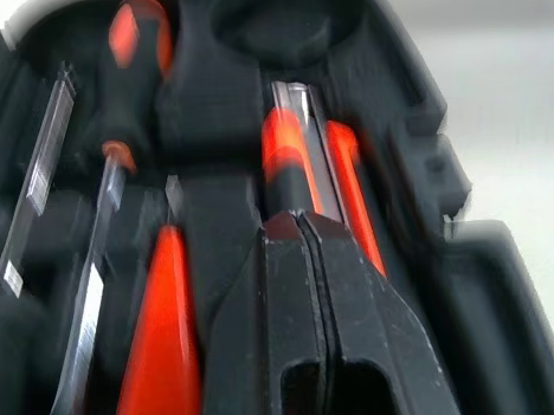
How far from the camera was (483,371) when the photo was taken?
91 millimetres

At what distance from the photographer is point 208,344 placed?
62 mm

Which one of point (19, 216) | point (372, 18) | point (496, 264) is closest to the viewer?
point (496, 264)

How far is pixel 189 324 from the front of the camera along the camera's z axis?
0.103m

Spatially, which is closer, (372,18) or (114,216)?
(114,216)

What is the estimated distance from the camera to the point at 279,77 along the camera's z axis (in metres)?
0.157

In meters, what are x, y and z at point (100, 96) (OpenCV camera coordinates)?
(-0.060, -0.038, 0.156)

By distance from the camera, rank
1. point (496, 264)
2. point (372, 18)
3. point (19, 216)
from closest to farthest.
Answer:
1. point (496, 264)
2. point (19, 216)
3. point (372, 18)

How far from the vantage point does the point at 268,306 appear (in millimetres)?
64

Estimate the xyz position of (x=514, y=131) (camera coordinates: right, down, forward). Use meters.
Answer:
(0.077, -0.025, 0.155)

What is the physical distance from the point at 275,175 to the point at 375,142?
3.2 centimetres

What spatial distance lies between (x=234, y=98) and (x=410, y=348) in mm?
106

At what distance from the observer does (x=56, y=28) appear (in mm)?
183

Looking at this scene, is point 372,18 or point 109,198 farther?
point 372,18

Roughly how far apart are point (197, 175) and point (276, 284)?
0.073 m

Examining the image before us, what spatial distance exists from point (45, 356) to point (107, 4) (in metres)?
0.148

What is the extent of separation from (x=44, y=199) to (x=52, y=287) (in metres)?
0.029

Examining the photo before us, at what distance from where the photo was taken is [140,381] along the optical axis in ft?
0.314

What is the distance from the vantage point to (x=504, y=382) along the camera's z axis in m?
0.089

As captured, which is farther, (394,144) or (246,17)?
(246,17)

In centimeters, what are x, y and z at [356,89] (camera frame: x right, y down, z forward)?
(2.5, -3.7, 14.7)

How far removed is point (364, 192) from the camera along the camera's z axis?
125 millimetres

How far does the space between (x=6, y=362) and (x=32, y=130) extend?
83mm
